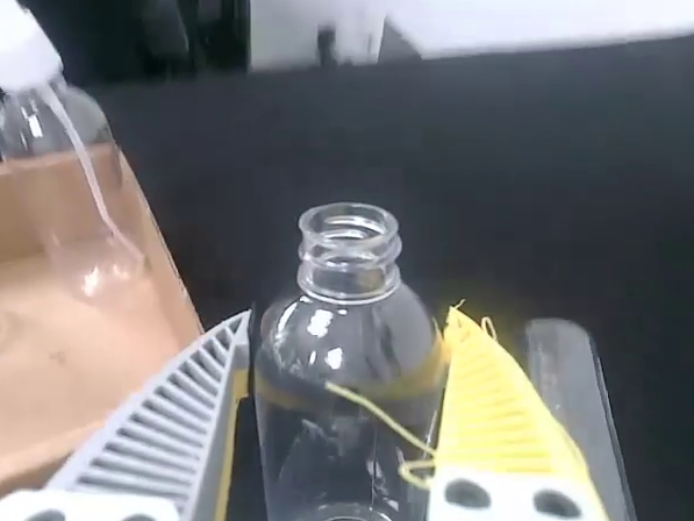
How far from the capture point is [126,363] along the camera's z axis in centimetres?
31.5

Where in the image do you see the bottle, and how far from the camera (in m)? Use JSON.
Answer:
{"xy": [347, 297], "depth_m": 0.117}

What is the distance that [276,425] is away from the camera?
12.5 centimetres

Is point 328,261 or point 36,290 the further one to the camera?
point 36,290

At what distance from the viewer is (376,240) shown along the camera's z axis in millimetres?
114

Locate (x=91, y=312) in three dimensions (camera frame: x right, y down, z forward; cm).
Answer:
(-17.0, 3.4, 35.1)

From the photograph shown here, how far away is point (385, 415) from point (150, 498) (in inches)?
2.09

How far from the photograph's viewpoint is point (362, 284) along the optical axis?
11.6 cm

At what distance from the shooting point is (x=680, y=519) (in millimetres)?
226

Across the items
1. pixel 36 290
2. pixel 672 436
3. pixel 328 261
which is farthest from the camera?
pixel 36 290

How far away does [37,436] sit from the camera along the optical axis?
0.904 feet

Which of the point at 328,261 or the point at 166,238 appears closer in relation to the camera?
the point at 328,261

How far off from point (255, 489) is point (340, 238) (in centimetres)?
17.0

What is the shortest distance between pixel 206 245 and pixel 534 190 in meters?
0.283

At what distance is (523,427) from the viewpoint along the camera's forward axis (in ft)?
0.306

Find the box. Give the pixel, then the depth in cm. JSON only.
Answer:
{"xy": [44, 366], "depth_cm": 31.4}

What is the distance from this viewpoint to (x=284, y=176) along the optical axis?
498 mm

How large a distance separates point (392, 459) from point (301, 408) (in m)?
0.024

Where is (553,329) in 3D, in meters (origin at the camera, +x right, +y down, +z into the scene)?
(0.125, 0.042, 0.319)
